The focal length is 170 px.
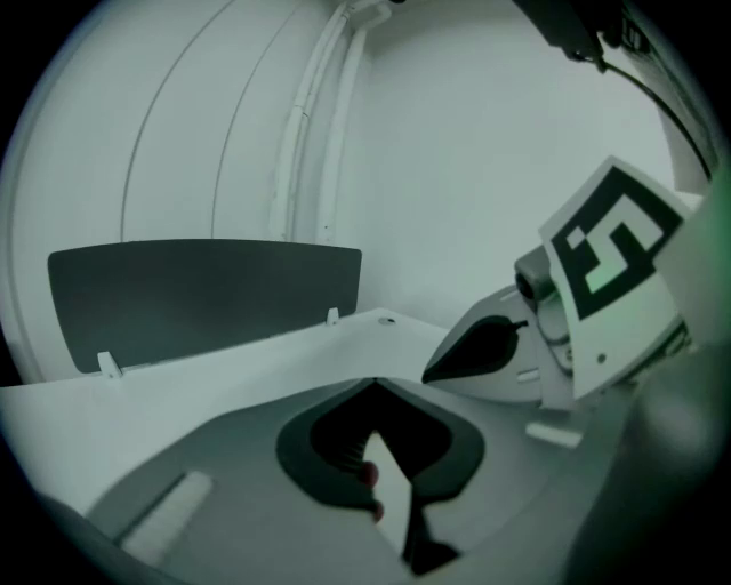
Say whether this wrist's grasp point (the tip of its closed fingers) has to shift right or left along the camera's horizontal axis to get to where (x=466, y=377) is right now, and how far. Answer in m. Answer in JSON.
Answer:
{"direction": "right", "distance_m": 0.063}

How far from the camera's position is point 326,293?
1.665ft

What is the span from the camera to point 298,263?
1.369ft

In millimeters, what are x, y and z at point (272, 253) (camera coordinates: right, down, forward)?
(-216, -90, 361)

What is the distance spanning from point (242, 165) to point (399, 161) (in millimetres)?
627

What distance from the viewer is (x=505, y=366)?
0.280 feet

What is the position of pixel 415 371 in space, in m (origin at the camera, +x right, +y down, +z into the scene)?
(0.114, 0.188, 0.377)

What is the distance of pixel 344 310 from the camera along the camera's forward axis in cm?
58.6

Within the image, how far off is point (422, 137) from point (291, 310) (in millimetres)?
856

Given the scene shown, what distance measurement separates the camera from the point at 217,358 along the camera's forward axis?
295 millimetres

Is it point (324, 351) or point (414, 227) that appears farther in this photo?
point (414, 227)

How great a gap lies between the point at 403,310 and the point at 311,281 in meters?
0.445

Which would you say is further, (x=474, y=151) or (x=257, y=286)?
(x=474, y=151)

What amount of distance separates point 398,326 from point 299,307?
348mm

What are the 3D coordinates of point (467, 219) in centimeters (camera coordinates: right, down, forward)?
(37.2, -26.7, 55.7)

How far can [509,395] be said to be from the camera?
0.237ft

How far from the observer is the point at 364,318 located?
0.648m

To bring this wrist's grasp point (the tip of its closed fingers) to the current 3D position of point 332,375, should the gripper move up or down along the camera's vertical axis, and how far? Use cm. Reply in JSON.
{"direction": "down", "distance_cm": 12.1}

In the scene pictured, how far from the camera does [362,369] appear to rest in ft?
1.202

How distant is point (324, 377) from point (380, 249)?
0.598 meters

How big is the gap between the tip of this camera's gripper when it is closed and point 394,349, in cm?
37.8

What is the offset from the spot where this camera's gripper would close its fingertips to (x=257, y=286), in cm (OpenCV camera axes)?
(-25.5, -6.7, 24.3)

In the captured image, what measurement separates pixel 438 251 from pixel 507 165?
1.434ft

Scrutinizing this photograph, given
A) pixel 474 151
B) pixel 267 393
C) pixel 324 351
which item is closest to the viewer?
pixel 267 393

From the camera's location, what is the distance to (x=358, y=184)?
784mm

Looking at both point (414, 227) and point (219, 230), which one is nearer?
point (219, 230)

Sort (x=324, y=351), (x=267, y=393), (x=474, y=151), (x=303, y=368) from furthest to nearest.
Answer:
(x=474, y=151), (x=324, y=351), (x=303, y=368), (x=267, y=393)
